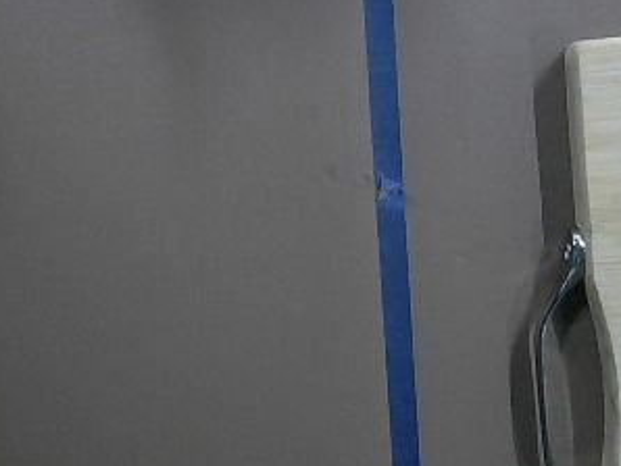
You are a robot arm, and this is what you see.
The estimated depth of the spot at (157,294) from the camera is 33.5 centimetres.
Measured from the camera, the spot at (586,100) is 30.7 centimetres away.
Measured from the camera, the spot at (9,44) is 32.8 centimetres away.
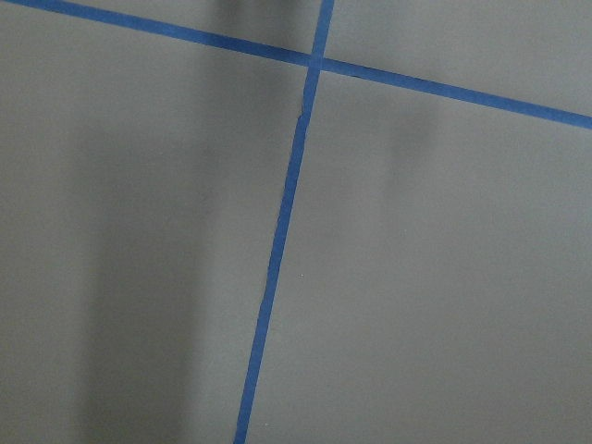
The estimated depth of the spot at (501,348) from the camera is 37.5 centimetres.
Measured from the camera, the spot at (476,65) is 35.4 centimetres away.
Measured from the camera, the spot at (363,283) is 36.4 centimetres away.
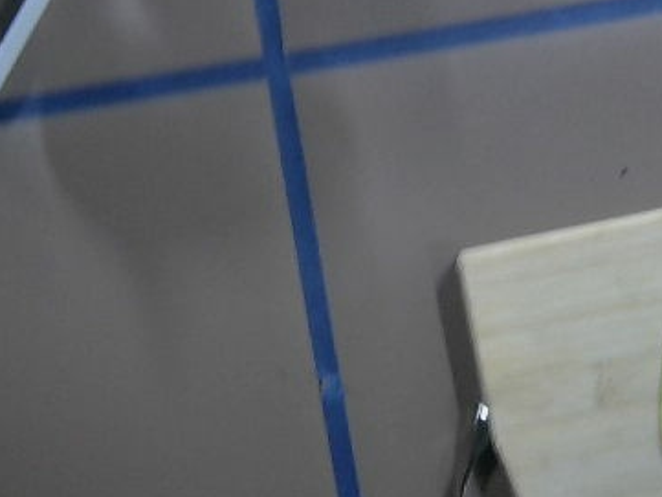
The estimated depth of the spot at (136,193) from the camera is 36.3 centimetres.
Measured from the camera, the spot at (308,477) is 36.3 centimetres away.
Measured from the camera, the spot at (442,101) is 35.2 centimetres away.
